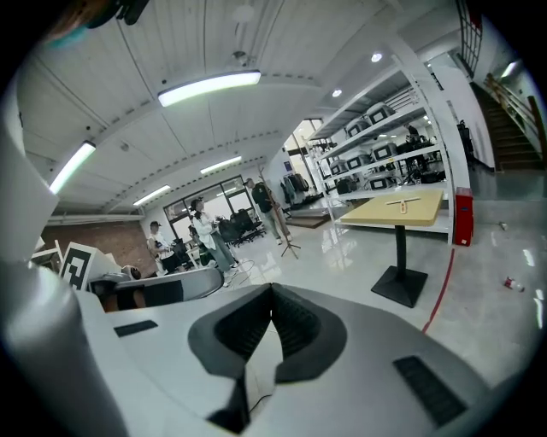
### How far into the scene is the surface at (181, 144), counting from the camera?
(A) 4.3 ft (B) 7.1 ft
(B)

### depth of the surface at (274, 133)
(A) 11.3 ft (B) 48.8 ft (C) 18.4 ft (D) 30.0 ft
(A)

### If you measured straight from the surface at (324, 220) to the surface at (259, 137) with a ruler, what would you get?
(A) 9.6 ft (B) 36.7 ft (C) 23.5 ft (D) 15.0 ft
(A)

